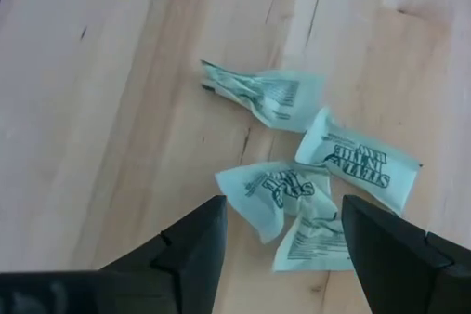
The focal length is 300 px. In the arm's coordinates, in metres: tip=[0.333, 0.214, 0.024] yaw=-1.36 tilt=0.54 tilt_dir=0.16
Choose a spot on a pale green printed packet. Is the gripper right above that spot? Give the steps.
Pale green printed packet: at (271, 188)
Going straight down, the gripper lands at: (286, 212)
Error right in the picture ~ -0.006 m
Error up in the picture ~ 0.010 m
Picture right, in the arm's axes = (cos(yaw), sin(yaw)) = (cos(-1.36), sin(-1.36)) = (0.209, -0.978)
Picture up, in the arm's axes = (-sin(yaw), cos(yaw)) = (0.978, 0.209)
Move = error right * picture right + error up * picture up = -0.006 * (0.209, -0.978) + 0.010 * (0.978, 0.209) = (0.009, 0.008) m
New position = tip + move = (0.333, 0.214) + (0.009, 0.008) = (0.342, 0.222) m
Length of the move = sqrt(0.009**2 + 0.008**2) = 0.012 m
Lined up (within 0.02 m)? 0.012 < 0.02, so yes
